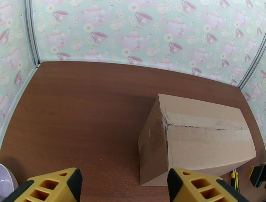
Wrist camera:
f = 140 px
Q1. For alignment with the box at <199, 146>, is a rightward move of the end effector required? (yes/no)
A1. Yes.

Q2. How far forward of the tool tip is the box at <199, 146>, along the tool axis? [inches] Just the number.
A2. 2.9

